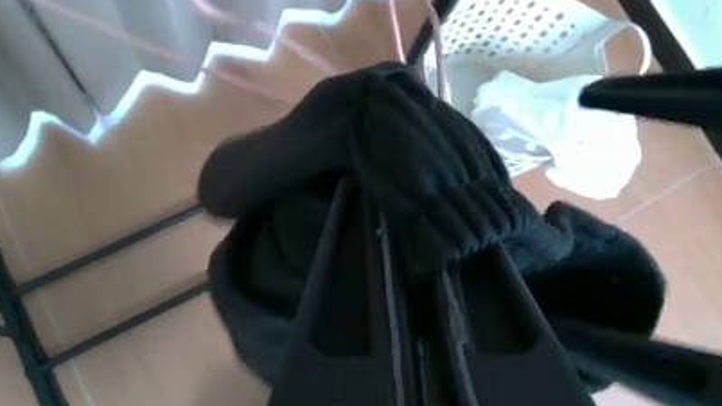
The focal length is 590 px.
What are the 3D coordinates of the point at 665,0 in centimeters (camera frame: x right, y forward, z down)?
(81.2, 156.5, -54.1)

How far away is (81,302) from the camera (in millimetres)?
1222

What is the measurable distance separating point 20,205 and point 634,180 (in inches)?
58.35

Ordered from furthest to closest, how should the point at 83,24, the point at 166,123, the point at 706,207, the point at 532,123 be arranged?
the point at 706,207 > the point at 166,123 > the point at 532,123 > the point at 83,24

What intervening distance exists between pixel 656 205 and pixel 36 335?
1501mm

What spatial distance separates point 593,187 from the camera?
1165 mm

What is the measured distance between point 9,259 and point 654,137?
1605 mm

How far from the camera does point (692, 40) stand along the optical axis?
5.071 ft

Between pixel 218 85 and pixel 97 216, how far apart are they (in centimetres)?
41.0

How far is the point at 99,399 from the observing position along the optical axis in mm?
1182

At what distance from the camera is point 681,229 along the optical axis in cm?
153.3

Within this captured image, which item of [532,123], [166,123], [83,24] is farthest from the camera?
[166,123]

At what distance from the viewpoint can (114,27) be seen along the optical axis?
3.635 ft

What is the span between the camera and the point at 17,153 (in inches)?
50.12

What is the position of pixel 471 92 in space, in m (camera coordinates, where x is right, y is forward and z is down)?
(0.273, 1.464, -0.276)

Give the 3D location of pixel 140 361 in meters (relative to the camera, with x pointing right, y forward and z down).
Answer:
(-0.459, 1.213, 0.330)

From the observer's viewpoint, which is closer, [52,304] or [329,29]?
[52,304]

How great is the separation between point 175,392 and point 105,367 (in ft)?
0.498

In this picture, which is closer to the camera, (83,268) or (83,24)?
(83,24)

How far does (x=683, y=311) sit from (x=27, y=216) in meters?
1.560

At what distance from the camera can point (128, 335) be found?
1223mm

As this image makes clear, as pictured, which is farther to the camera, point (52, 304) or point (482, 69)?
point (482, 69)

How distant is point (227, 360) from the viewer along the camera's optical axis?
48.79 inches
